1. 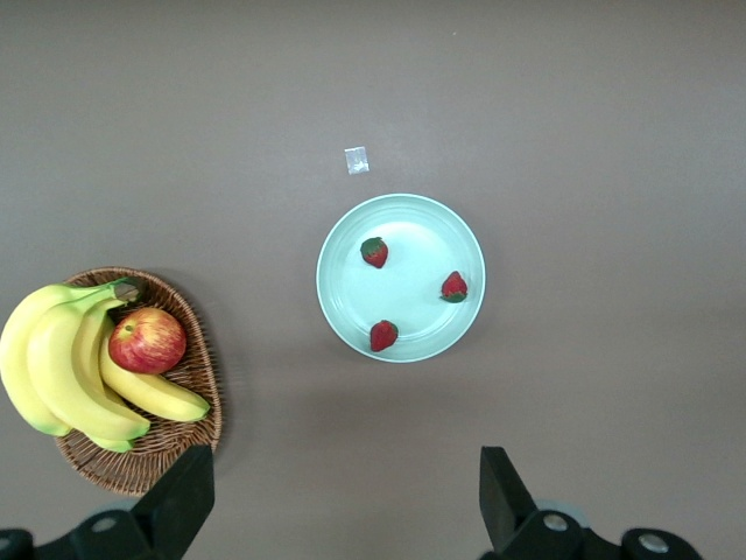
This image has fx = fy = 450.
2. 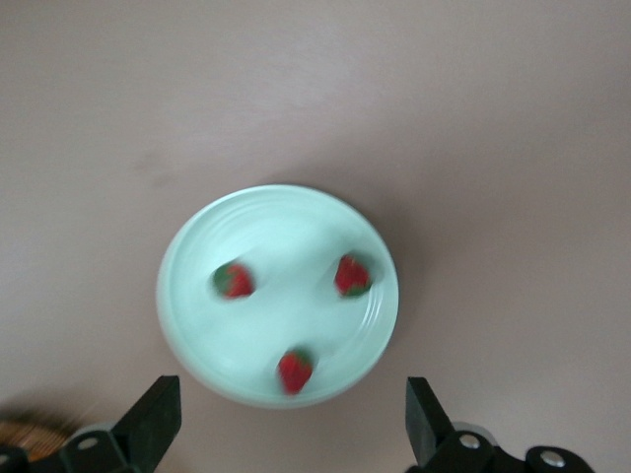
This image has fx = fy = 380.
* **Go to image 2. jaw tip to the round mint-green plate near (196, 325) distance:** 197 millimetres
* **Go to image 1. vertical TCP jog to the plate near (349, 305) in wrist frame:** up by 3 millimetres
